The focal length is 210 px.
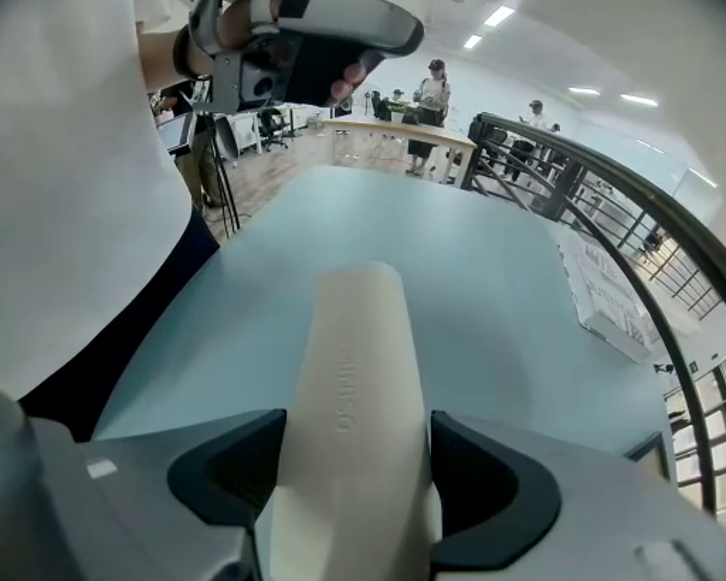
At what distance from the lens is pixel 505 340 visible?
211 mm

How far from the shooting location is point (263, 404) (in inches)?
5.93

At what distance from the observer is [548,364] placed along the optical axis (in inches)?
7.54

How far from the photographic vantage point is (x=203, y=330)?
0.190m

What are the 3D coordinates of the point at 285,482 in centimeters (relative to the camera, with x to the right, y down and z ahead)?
(-2.9, 7.2, 5.9)

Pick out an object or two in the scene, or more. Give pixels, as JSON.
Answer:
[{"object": "cream glasses case", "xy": [346, 424]}]

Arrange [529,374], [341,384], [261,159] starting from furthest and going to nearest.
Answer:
[261,159], [529,374], [341,384]

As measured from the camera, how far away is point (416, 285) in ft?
0.843

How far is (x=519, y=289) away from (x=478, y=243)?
0.357ft

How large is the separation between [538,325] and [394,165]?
3.892 m

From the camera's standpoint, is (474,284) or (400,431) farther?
(474,284)

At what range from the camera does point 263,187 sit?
2681 millimetres

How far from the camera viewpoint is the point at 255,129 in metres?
3.565

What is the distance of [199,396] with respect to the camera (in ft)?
0.481

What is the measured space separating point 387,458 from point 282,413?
44 millimetres

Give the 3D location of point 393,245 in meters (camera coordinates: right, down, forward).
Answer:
(0.044, -0.066, 0.309)

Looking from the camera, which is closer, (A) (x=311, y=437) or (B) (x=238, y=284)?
(A) (x=311, y=437)
